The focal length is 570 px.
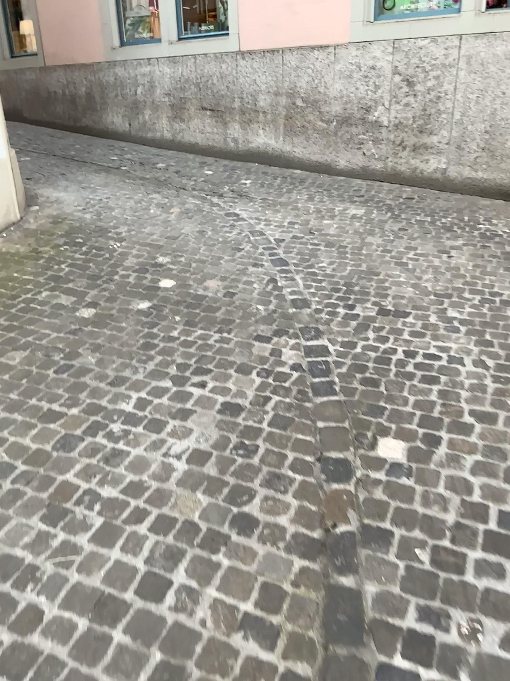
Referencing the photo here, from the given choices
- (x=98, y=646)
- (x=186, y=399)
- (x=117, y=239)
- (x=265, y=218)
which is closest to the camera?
(x=98, y=646)

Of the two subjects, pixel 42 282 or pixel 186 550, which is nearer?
pixel 186 550

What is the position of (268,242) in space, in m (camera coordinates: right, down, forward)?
(0.11, -0.66, 4.13)

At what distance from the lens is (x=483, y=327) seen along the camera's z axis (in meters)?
2.88

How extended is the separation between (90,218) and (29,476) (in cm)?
298

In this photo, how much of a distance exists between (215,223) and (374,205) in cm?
146

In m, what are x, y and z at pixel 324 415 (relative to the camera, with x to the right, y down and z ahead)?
(0.28, 0.33, 2.29)

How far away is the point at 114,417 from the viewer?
229cm

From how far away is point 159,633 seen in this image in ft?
4.83

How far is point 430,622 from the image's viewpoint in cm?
148

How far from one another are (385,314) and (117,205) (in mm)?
2801

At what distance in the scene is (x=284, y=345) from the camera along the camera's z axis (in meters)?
2.80

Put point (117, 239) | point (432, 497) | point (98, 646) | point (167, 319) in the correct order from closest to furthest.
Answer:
point (98, 646), point (432, 497), point (167, 319), point (117, 239)

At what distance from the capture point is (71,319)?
308cm

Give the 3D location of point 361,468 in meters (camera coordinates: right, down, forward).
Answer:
(0.38, 0.48, 2.01)

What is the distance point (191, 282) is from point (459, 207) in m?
2.65

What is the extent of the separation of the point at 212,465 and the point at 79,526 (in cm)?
49

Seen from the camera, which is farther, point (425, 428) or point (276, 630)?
point (425, 428)

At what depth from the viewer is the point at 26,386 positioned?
2.51 metres

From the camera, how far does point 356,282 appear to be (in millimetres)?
3471

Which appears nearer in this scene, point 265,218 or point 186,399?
point 186,399

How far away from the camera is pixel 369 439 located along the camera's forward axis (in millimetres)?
2141

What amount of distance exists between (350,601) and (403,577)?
0.58ft
